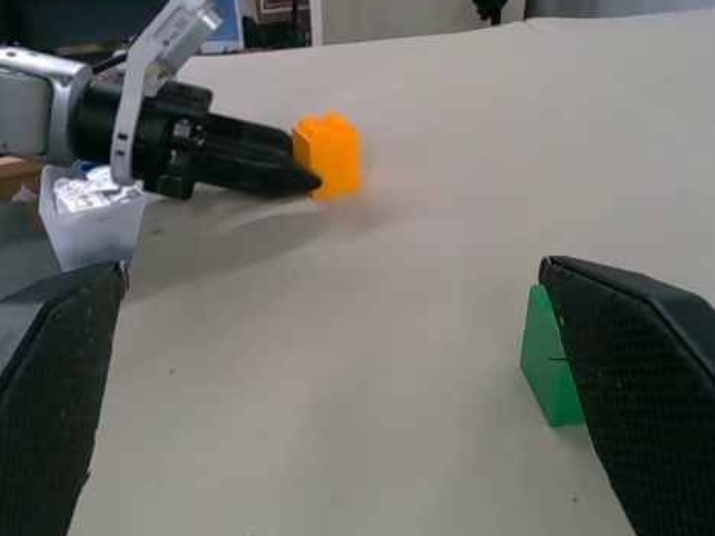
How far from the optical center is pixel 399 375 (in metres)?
0.234

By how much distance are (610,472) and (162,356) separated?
0.636 ft

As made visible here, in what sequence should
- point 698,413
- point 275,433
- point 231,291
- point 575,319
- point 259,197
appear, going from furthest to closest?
point 259,197 → point 231,291 → point 275,433 → point 575,319 → point 698,413

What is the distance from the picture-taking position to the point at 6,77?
29.3 cm

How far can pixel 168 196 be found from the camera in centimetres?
32.7

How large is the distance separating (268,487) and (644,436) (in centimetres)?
14.0

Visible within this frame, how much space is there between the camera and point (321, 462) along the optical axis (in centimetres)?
20.2

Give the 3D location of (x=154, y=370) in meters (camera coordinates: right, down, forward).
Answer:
(-0.081, 0.040, 0.238)

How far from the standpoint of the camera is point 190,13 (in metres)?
0.302

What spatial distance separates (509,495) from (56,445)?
0.152m

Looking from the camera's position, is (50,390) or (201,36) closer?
(50,390)

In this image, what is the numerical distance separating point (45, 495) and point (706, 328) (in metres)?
0.079

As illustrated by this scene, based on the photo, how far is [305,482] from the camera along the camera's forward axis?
0.196m

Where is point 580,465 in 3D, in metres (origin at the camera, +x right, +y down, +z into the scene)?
(0.069, 0.061, 0.199)

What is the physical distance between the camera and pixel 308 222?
33.3cm

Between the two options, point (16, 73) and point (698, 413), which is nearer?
point (698, 413)

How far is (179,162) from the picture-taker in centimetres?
31.6

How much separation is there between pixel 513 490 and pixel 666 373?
0.130m

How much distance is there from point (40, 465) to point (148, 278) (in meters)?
0.234

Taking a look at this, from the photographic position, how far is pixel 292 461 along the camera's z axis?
0.203 metres

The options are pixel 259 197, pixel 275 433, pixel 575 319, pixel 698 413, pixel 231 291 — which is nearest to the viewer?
pixel 698 413

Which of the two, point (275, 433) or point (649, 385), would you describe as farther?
point (275, 433)

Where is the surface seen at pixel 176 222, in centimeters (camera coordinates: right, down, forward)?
(-10.2, -2.6, 33.5)
